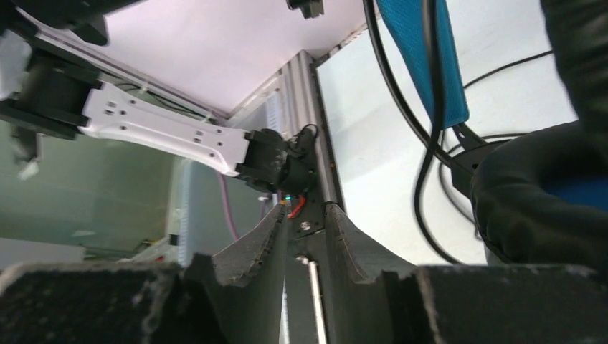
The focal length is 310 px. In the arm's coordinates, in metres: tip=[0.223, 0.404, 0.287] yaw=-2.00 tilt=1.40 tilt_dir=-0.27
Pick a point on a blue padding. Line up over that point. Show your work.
Blue padding: at (406, 24)
Going straight down, the gripper lands at: (477, 270)
Gap right in the image ≈ 0.059 m (measured in the arm's xy plane; from this camera angle, the point appears left of the landing spot)
Gap up in the image ≈ 0.100 m
Image right, in the arm's axes = (cos(yaw), sin(yaw)) = (cos(-2.00), sin(-2.00)) = (-0.416, -0.909)
Image up, in the arm's axes = (-sin(yaw), cos(yaw)) = (0.909, -0.416)
Move = gap right · image right + gap up · image up = 0.059 · (-0.416, -0.909) + 0.100 · (0.909, -0.416) = (0.066, -0.095) m
Target = tip + move = (0.223, 0.404) + (0.066, -0.095) = (0.289, 0.309) m
Length of the move = √(0.066² + (-0.095)²) = 0.116 m
Already lined up (within 0.02 m)? 0.116 ≥ 0.02, so no
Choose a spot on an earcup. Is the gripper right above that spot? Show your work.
Earcup: at (539, 229)
Going straight down, the gripper lands at: (477, 270)
Gap right in the image ≈ 0.088 m
Gap up in the image ≈ -0.026 m (measured in the arm's xy plane; from this camera angle, the point appears above the landing spot)
Image right, in the arm's axes = (cos(yaw), sin(yaw)) = (cos(-2.00), sin(-2.00)) = (-0.416, -0.909)
Image up, in the arm's axes = (-sin(yaw), cos(yaw)) = (0.909, -0.416)
Move = gap right · image right + gap up · image up = 0.088 · (-0.416, -0.909) + (-0.026) · (0.909, -0.416) = (-0.060, -0.069) m
Target = tip + move = (0.223, 0.404) + (-0.060, -0.069) = (0.163, 0.335) m
Length of the move = √((-0.060)² + (-0.069)²) = 0.091 m
Lined up (within 0.02 m)? 0.091 ≥ 0.02, so no
